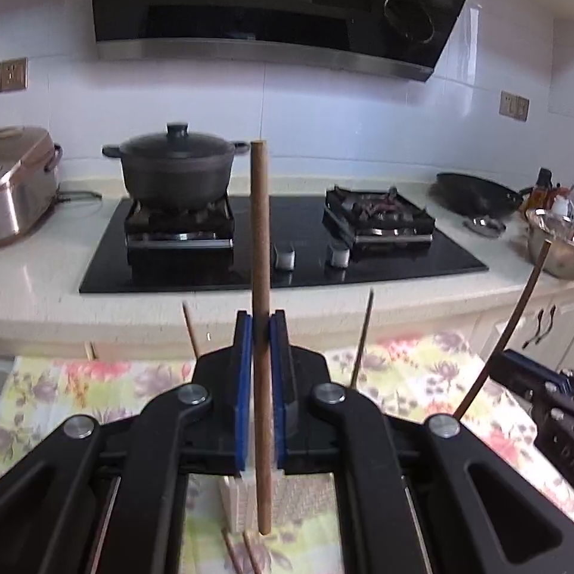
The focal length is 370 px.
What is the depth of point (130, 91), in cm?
89.8
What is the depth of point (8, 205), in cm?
61.6
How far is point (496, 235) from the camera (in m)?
0.851
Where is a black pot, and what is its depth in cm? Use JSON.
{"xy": [174, 169], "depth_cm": 63.3}
